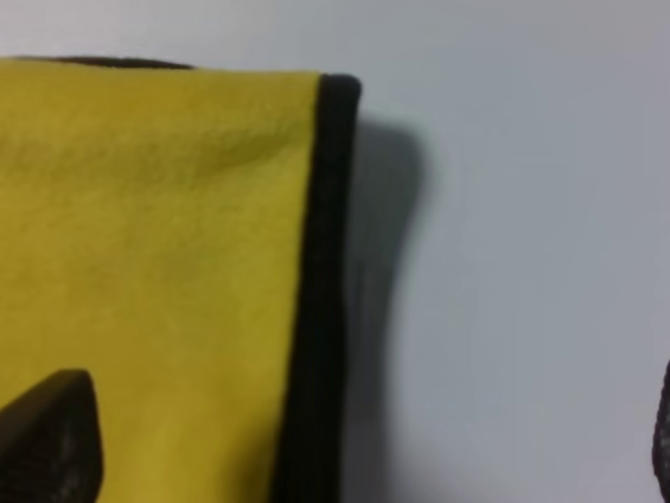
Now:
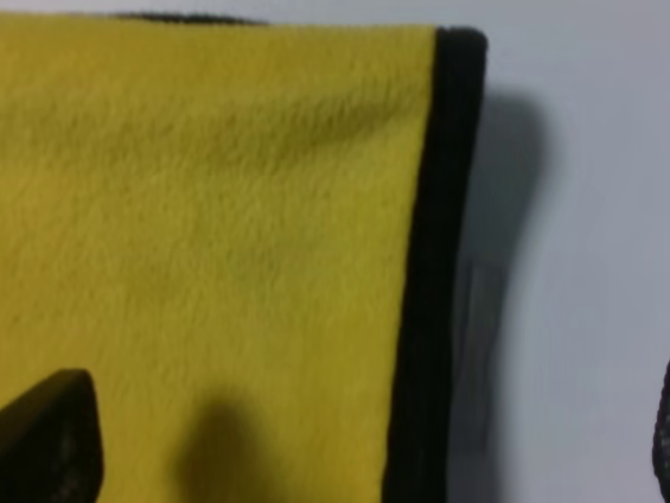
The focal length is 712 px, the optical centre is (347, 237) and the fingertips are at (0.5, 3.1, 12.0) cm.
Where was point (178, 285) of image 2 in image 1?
[112, 283]
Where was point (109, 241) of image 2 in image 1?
[54, 247]
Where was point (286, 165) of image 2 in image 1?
[200, 183]
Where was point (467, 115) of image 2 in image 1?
[344, 145]
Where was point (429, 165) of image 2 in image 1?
[317, 184]
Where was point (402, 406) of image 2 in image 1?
[299, 380]
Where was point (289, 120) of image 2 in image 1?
[201, 147]
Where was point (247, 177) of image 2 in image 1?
[169, 193]
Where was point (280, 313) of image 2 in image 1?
[198, 305]
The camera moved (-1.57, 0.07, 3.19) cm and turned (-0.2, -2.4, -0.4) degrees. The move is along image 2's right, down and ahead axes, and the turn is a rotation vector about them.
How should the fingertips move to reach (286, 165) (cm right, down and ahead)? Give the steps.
Same point in image 1: (200, 183)
Lens distortion: small
Corrected for the turn = (200, 183) rotated by (0.2, 2.4, 0.4) degrees = (231, 180)
Parallax in x = 231 - 286 = -55 px
Pixels from centre = 231 - 347 = -116 px
Depth = (focal length · move right - pixels from centre · move ahead) / parallax = (712 · (-1.57) - (-116) · 3.19) / (-55) = (-1117.84 - (-370.04)) / (-55) = -747.8 / (-55) = 13.6 cm
Right of the camera = (x - centre x) · depth / focal length = (286 - 347) · 13.6 / 712 = -1.2 cm
Down from the camera = (y - centre y) · depth / focal length = (165 - 237) · 13.6 / 712 = -1.4 cm
From the fingertips = (right, down, depth) - fingertips = (-1.2, -1.4, 13.6) - (0.5, 3.1, 12.0) = (-1.7, -4.5, 1.6) cm
Between the fingers? no
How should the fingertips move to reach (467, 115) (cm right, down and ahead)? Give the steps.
Same point in image 1: (344, 145)
Lens distortion: small
Corrected for the turn = (344, 145) rotated by (0.2, 2.4, 0.4) degrees = (374, 142)
Parallax in x = 374 - 467 = -93 px
Pixels from centre = 374 - 347 = 27 px
Depth = (focal length · move right - pixels from centre · move ahead) / parallax = (712 · (-1.57) - 27 · 3.19) / (-93) = (-1117.84 - 86.13) / (-93) = -1203.97 / (-93) = 12.9 cm
Right of the camera = (x - centre x) · depth / focal length = (467 - 347) · 12.9 / 712 = 2.2 cm
Down from the camera = (y - centre y) · depth / focal length = (115 - 237) · 12.9 / 712 = -2.2 cm
From the fingertips = (right, down, depth) - fingertips = (2.2, -2.2, 12.9) - (0.5, 3.1, 12.0) = (1.7, -5.3, 0.9) cm
Between the fingers? no
